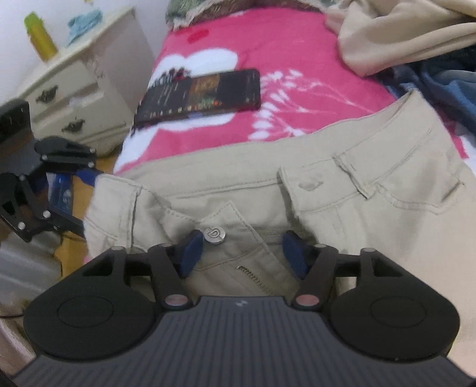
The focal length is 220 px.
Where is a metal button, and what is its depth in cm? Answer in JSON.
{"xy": [214, 234], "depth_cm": 13.4}
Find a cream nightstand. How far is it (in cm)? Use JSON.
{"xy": [74, 89], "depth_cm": 52.2}
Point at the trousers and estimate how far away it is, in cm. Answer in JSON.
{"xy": [244, 179], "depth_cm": 16.3}
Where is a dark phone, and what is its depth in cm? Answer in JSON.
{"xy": [202, 95], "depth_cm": 23.4}
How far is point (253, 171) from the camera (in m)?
0.166
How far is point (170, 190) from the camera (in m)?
0.164
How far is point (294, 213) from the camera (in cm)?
14.1
